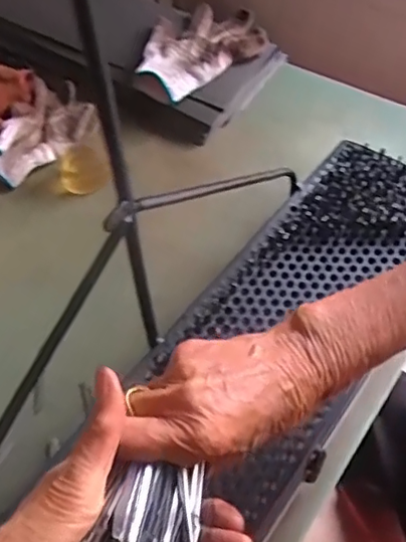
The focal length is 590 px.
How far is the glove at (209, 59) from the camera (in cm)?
78.8
